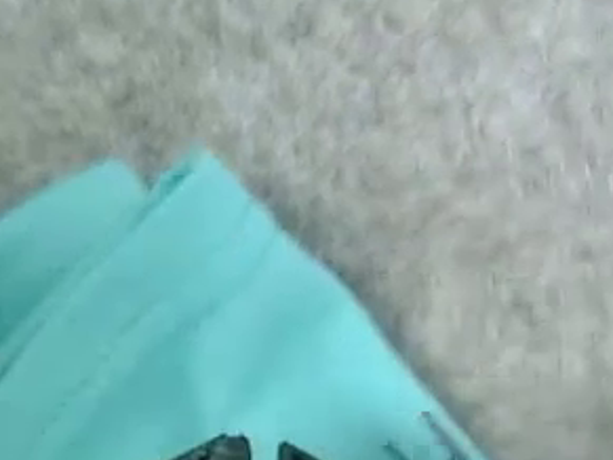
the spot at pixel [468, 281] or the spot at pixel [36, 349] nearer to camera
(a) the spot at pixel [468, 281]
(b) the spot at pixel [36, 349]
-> b
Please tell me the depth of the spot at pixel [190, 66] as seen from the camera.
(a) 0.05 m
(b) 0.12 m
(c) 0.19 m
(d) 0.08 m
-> c
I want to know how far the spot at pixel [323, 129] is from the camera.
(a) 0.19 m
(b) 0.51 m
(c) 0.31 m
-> a
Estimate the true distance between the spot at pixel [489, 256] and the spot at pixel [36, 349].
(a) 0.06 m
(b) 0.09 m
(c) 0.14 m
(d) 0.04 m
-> b
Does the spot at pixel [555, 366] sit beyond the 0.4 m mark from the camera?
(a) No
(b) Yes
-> a
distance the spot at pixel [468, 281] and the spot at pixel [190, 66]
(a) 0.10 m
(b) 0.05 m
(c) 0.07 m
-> c
